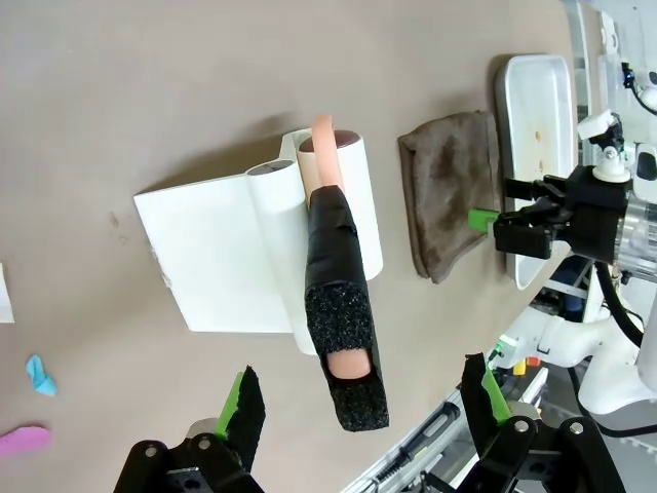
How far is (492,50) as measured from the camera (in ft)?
1.330

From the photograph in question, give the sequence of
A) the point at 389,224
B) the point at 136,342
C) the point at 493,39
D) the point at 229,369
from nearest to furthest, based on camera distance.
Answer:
the point at 136,342, the point at 229,369, the point at 389,224, the point at 493,39

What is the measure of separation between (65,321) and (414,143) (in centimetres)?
32.1

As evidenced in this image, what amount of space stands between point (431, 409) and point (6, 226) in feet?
1.814

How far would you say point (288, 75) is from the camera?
0.826ft

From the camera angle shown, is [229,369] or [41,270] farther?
[229,369]

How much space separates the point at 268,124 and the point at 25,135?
0.165 meters

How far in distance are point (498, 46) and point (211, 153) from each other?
1.356ft

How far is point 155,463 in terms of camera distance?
0.076m

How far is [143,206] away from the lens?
0.677ft

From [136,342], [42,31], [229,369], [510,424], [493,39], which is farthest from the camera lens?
[493,39]

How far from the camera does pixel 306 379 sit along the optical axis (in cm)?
33.4

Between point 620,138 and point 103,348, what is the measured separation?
1.534 ft

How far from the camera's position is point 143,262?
22.1 centimetres

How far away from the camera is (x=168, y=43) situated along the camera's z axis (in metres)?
0.194

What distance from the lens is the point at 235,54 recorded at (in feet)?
0.733

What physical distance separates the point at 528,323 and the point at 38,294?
0.915 meters

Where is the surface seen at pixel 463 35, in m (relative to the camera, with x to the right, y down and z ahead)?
(0.158, -0.252, 0.363)

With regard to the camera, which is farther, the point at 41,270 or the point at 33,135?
the point at 41,270

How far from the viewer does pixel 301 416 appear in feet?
1.122

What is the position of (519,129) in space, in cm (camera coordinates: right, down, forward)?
(28.5, -18.1, 48.2)

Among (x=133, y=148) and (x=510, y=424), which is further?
(x=133, y=148)

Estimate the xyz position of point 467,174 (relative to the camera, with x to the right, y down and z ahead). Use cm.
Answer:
(16.0, -8.9, 40.0)
